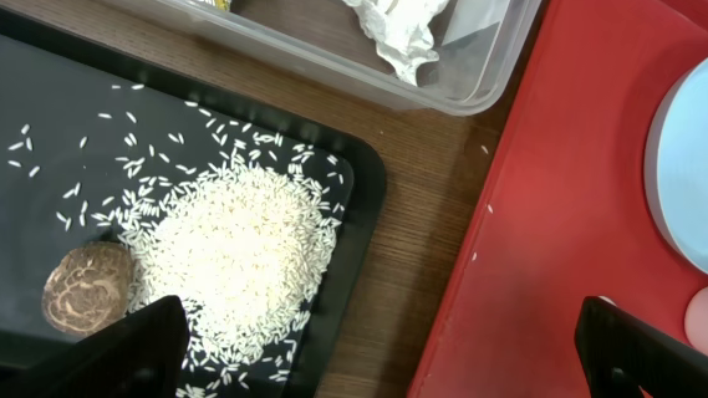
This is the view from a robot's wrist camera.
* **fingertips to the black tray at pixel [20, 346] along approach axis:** 8 centimeters.
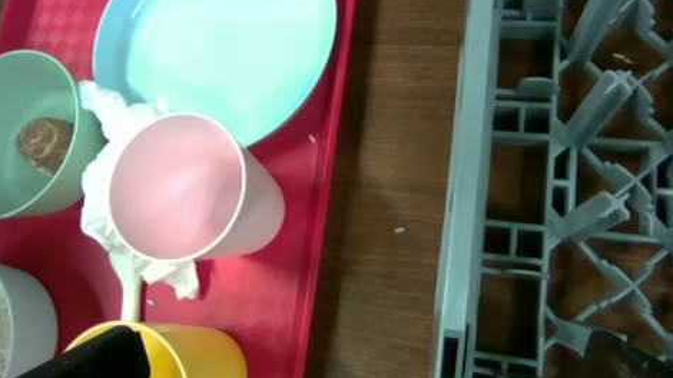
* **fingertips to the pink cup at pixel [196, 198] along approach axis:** 19 centimeters.
